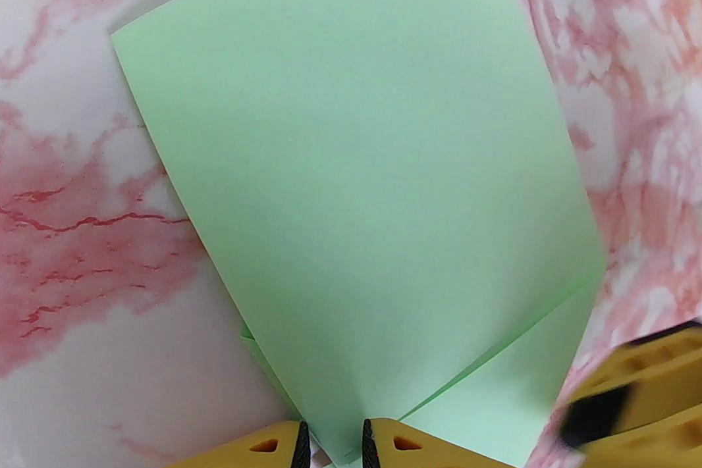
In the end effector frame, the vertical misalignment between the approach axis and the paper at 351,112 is 5.9 cm up.
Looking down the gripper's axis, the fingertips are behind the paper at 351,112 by 3.3 cm.
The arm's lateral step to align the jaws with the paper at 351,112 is 1.1 cm right.
